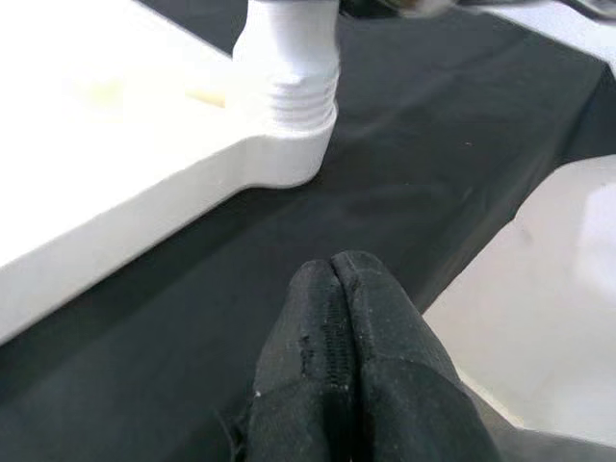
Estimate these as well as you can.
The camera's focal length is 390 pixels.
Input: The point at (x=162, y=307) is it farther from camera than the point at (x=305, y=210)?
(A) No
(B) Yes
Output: A
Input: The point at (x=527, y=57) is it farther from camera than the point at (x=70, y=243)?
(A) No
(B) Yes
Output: B
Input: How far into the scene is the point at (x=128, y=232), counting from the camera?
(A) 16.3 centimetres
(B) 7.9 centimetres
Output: A
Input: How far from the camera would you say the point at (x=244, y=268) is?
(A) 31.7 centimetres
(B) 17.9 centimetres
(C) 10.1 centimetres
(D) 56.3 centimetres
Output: B
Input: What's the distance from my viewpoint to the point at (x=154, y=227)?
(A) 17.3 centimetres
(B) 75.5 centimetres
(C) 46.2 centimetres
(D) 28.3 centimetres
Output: A
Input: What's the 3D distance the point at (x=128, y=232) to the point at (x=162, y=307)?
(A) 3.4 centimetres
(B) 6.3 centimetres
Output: A
